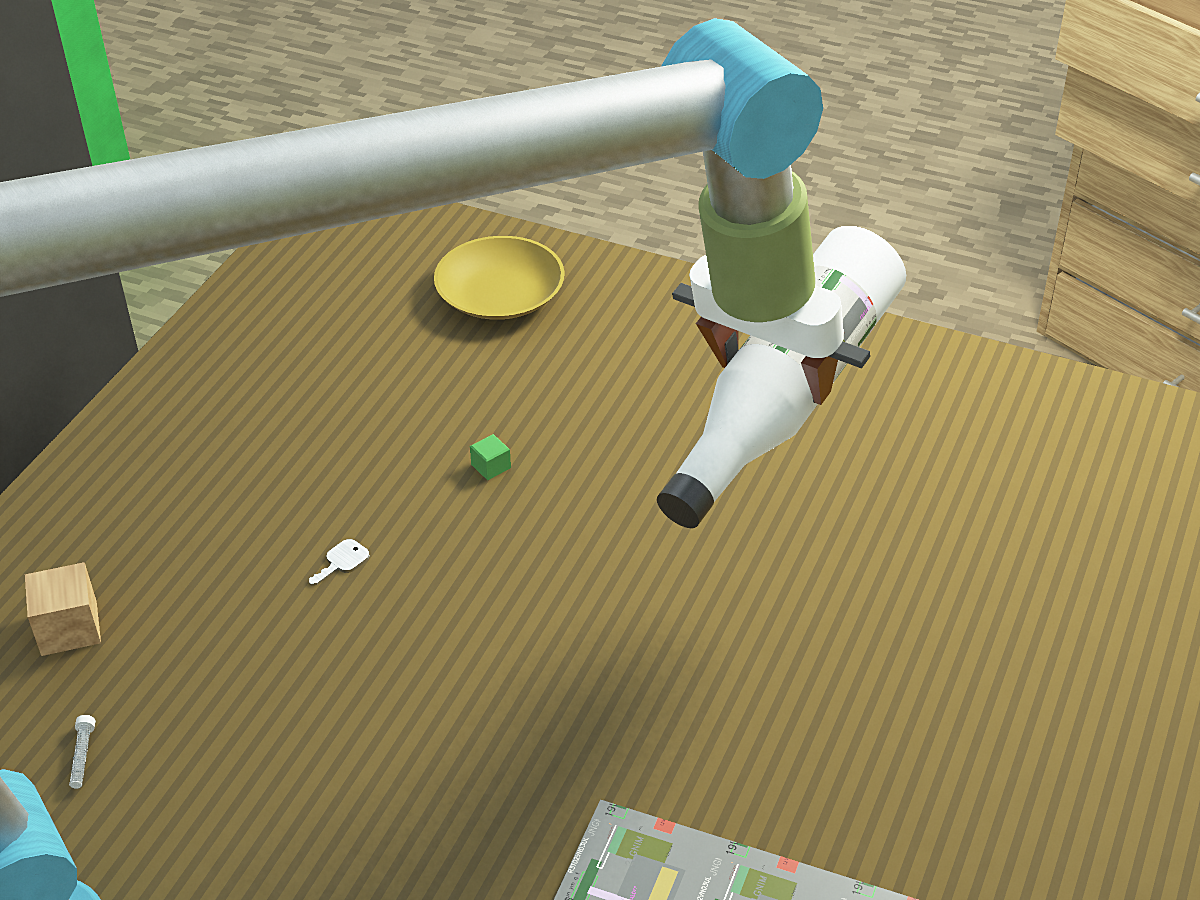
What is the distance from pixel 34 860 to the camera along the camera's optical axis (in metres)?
0.946

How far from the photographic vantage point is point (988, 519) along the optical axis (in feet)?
4.307

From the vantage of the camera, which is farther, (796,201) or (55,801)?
(55,801)

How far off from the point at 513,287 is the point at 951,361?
37.0cm

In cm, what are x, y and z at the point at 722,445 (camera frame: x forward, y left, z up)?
(107.6, -7.4, 0.3)

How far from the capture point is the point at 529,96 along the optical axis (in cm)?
86.9

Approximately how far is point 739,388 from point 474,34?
249.8 cm

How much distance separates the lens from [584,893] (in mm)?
1074

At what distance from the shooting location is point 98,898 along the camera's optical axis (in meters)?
1.052

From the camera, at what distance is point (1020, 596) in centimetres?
125.8

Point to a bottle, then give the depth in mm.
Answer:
(776, 377), 1087 mm

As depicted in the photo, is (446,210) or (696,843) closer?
(696,843)

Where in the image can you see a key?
(342, 560)

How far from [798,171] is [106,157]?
1.162 metres

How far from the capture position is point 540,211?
302.1 centimetres

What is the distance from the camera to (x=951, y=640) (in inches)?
48.39

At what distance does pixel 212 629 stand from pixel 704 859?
388 mm

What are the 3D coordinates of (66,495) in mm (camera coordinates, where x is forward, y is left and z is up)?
(1342, 401, -34)

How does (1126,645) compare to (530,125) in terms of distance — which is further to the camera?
(1126,645)
